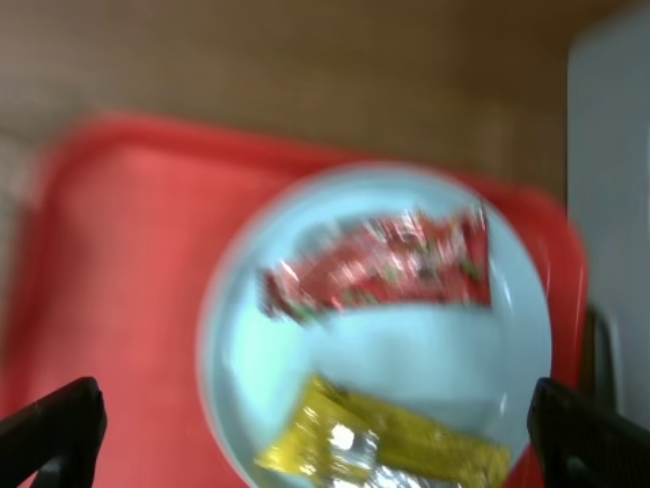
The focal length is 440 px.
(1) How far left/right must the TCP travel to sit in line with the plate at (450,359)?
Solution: 0.074 m right
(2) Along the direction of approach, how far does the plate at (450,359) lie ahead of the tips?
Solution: approximately 0.125 m
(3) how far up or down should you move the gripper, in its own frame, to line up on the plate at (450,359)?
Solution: 0.096 m down
